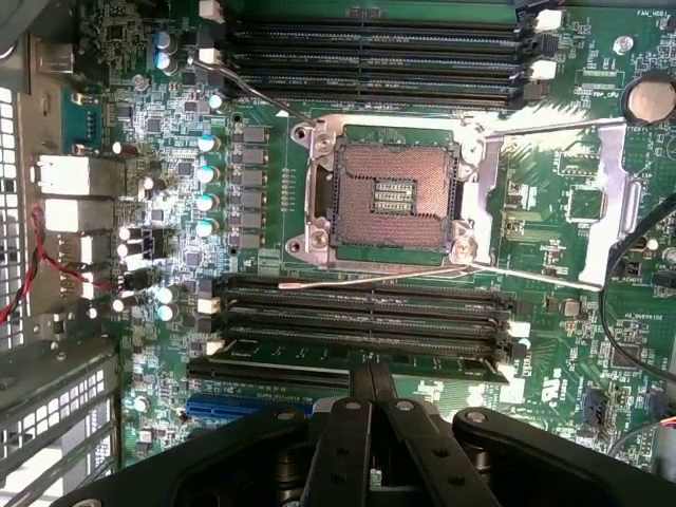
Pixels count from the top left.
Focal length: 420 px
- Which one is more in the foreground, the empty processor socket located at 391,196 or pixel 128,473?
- Pixel 128,473.
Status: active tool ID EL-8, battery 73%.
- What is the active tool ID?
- The active tool ID is EL-8.
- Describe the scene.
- A green circuit board with an open, empty processor socket sits inside a metal computer case. Banks of black memory slots lie on two sides of the socket, and ports line the left edge. A black gripper reaches in from the bottom of the view.
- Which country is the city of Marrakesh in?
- Morocco
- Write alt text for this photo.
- A black gripper hovers over a green motherboard with its processor socket open.
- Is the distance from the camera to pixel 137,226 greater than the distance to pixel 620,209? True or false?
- True.
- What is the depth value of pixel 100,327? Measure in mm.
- 225 mm.
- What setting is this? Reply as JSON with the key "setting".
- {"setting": "inside an open computer case"}
